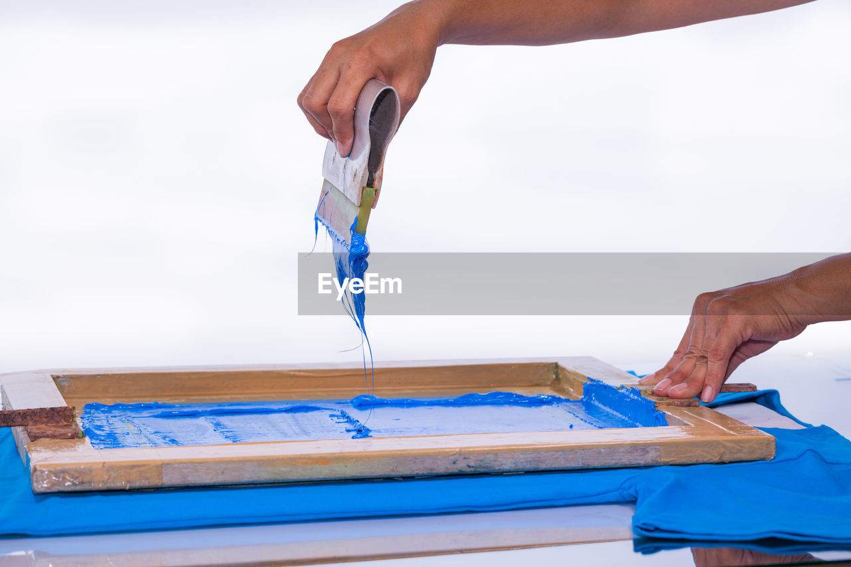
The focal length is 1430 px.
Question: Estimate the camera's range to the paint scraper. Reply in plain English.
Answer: The distance between the lens and the paint scraper is 101.8 cm.

